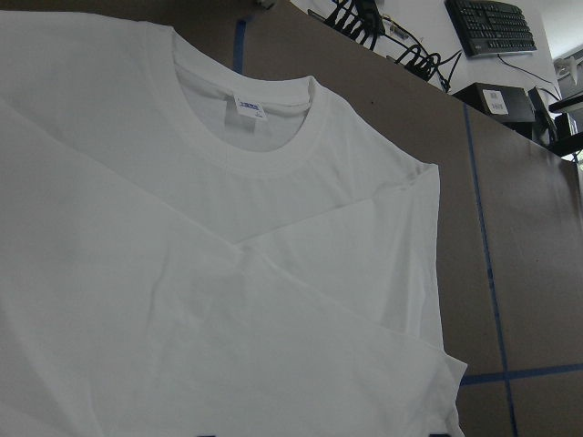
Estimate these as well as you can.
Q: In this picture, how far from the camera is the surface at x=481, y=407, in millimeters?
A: 492 millimeters
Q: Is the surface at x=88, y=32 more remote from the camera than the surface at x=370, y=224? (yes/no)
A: no
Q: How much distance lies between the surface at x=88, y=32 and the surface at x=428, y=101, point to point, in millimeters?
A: 445 millimeters
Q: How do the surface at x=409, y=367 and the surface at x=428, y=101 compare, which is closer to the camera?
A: the surface at x=409, y=367
